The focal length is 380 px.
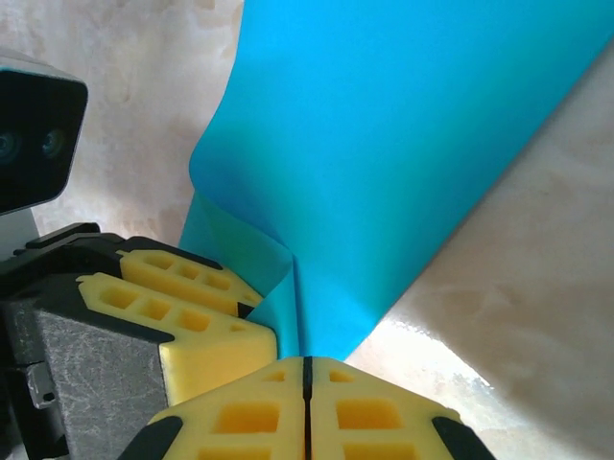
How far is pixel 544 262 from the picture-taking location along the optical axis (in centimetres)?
7.9

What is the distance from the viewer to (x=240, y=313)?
5.34 inches

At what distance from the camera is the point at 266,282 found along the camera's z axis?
0.142 m

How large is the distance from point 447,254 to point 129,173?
18.8 cm

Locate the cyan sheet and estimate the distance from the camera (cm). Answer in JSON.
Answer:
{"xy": [403, 144], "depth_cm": 9.6}

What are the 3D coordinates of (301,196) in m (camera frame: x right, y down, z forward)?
(-0.002, -0.012, 0.124)

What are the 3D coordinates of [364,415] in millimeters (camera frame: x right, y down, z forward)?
(11, 35, 72)

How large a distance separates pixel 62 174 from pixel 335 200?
0.100m

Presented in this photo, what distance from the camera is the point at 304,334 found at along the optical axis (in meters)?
0.134

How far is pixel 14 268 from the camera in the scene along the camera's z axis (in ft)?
0.374

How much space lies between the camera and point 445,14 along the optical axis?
0.083 meters

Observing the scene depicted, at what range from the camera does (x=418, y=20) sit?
0.287 feet

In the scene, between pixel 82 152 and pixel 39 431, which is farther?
pixel 82 152

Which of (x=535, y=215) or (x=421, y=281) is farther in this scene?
(x=421, y=281)

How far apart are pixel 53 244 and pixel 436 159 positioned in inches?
5.30

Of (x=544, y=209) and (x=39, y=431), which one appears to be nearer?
(x=544, y=209)

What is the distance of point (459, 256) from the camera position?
92mm

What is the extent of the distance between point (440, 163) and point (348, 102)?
0.032 m
